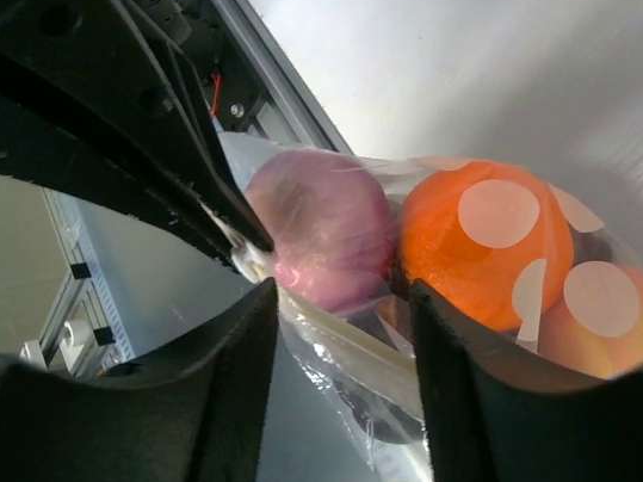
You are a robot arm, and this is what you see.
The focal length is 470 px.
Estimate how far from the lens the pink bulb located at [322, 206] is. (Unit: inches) 7.3
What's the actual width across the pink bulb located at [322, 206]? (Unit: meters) 0.048
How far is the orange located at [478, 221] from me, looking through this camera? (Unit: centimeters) 17.3
